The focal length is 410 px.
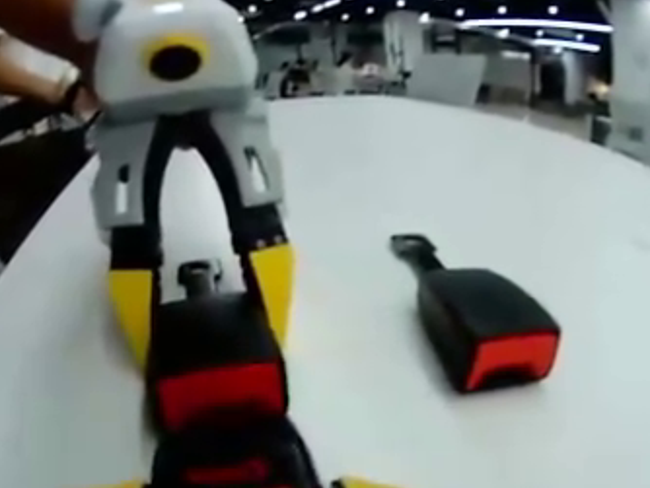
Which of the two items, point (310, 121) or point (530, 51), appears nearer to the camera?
point (310, 121)

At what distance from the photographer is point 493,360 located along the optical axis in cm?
15.0

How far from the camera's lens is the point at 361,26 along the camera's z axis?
5664 mm

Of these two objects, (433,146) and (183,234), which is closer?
(183,234)

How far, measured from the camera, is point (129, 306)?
163mm

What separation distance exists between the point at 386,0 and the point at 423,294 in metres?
6.51

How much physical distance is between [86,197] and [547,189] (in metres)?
0.58

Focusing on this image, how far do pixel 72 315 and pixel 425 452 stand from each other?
20.6 cm

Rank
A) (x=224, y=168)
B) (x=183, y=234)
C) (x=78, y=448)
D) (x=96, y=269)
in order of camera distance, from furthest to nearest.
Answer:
(x=183, y=234), (x=96, y=269), (x=224, y=168), (x=78, y=448)

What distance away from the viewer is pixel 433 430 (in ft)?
0.46

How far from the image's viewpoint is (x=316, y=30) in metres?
5.76

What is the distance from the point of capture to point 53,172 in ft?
3.08

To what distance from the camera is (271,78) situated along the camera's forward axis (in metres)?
5.64

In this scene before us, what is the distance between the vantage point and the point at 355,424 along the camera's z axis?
0.14 metres

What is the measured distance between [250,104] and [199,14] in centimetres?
5.9

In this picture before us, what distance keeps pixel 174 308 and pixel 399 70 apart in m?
6.12

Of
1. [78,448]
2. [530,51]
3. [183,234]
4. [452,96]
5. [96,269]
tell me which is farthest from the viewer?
[530,51]

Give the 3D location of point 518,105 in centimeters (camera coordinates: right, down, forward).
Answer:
(281.2, -199.6, 514.0)

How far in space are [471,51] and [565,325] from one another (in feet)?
20.38

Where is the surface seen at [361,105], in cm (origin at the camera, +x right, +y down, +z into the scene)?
(12.8, -43.7, 125.3)

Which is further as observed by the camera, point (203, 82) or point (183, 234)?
point (183, 234)

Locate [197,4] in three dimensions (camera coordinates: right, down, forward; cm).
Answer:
(-4.6, -10.3, 14.6)

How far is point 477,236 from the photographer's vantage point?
0.31 metres
